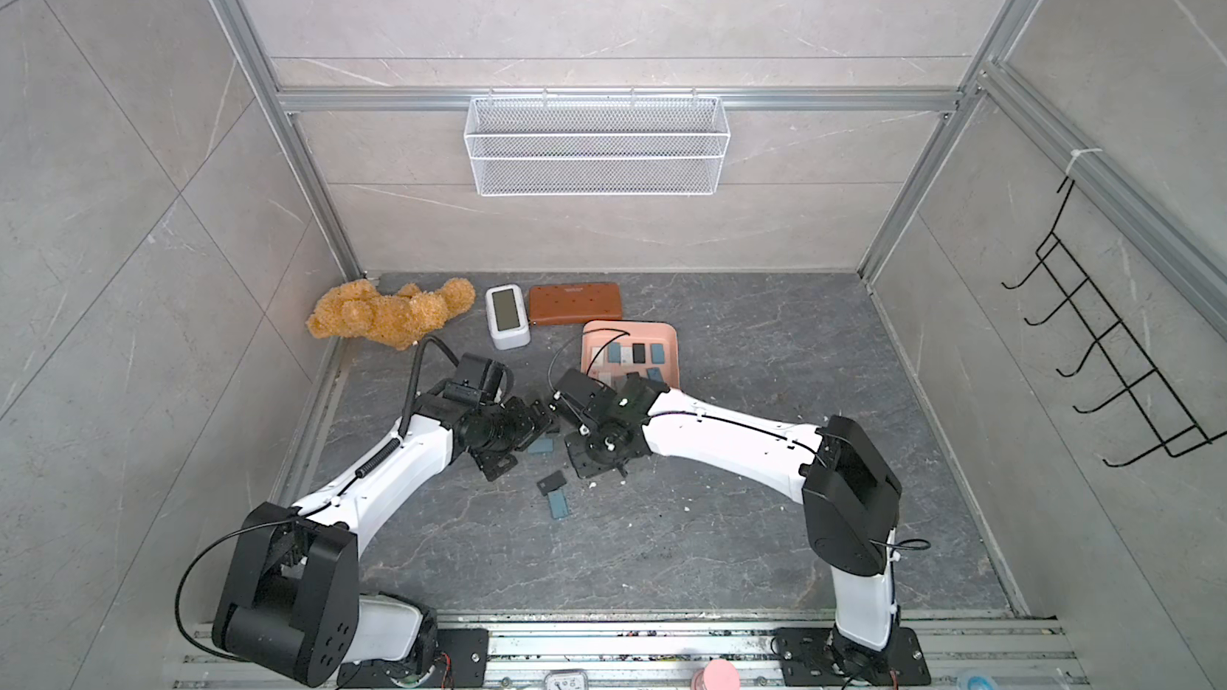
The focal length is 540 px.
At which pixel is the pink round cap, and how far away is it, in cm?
(718, 682), 65.3 cm
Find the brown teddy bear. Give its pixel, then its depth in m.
(401, 319), 1.007 m
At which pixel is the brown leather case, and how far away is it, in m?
(548, 304), 1.148 m
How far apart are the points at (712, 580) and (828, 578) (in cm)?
18.0
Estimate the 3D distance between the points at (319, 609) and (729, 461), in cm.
38.6
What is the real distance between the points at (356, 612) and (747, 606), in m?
0.581
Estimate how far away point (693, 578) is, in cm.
82.9
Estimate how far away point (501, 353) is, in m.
1.095
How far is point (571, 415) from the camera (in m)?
0.672
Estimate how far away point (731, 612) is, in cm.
81.1
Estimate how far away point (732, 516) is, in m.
0.887
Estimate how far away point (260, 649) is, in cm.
42.2
